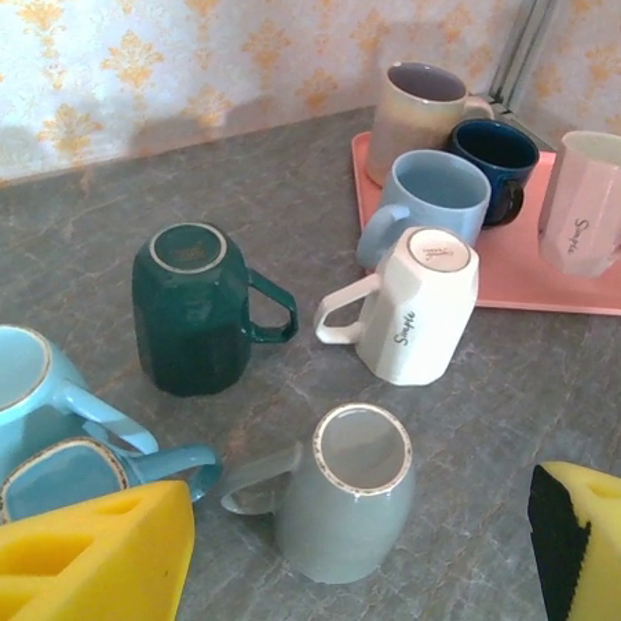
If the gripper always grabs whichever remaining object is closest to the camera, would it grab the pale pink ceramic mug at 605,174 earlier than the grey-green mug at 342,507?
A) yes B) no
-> B
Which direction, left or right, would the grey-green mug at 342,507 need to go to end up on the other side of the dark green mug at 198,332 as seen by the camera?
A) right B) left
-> B
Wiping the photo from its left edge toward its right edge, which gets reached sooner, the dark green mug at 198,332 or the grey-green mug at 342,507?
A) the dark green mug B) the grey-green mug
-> A
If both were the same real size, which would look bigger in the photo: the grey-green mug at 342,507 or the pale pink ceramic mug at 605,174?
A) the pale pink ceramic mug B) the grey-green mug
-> B
